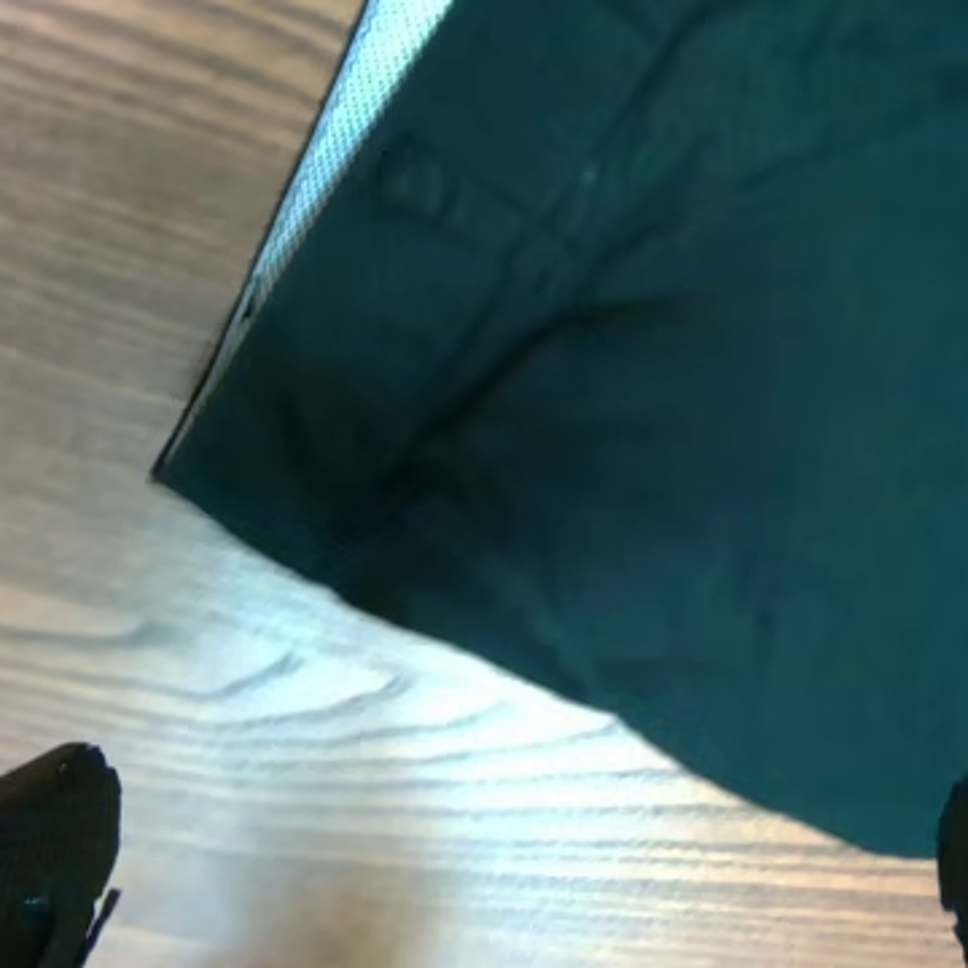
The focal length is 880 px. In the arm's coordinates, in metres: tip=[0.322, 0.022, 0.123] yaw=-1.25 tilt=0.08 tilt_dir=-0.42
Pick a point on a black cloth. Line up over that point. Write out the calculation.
Black cloth: pixel (805, 388)
Where the gripper would land: (504, 418)
Gap right in the picture ≈ 0.074 m
Gap up in the picture ≈ 0.007 m
Picture right, in the arm's axes = (cos(yaw), sin(yaw)) = (cos(-1.25), sin(-1.25)) = (0.315, -0.949)
Picture up, in the arm's axes = (-sin(yaw), cos(yaw)) = (0.949, 0.315)
Move = gap right * picture right + gap up * picture up = 0.074 * (0.315, -0.949) + 0.007 * (0.949, 0.315) = (0.030, -0.068) m
Target = tip + move = (0.322, 0.022) + (0.030, -0.068) = (0.352, -0.046) m
Length of the move = sqrt(0.030^2 + (-0.068)^2) = 0.074 m
Lined up before moving (within 0.02 m)? 0.074 >= 0.02, so no
